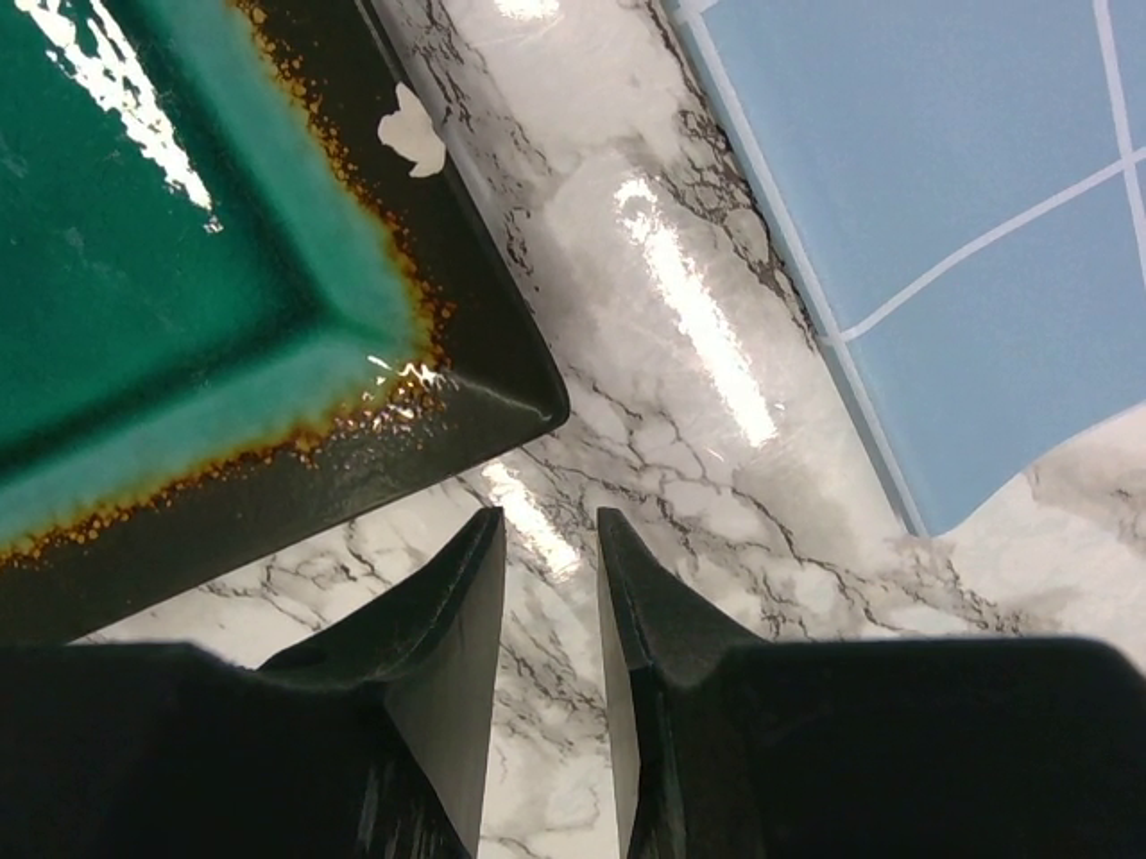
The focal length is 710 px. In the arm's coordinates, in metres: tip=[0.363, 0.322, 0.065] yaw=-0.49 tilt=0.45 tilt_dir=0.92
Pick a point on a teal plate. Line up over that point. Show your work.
Teal plate: at (269, 331)
Spot straight below the gripper: (541, 433)
Offset right in the image ≈ -0.063 m
Offset up in the image ≈ 0.035 m
Image right, in the arm's axes = (cos(yaw), sin(yaw)) = (cos(-0.49), sin(-0.49)) = (0.882, -0.471)
Image up, in the arm's axes = (-sin(yaw), cos(yaw)) = (0.471, 0.882)
Move = offset right × image right + offset up × image up = -0.063 × (0.882, -0.471) + 0.035 × (0.471, 0.882) = (-0.039, 0.061) m
New position = tip + move = (0.363, 0.322) + (-0.039, 0.061) = (0.324, 0.383) m
Distance to move = √((-0.039)² + 0.061²) = 0.072 m
Lined up to begin with (within 0.02 m)? 0.072 ≥ 0.02, so no
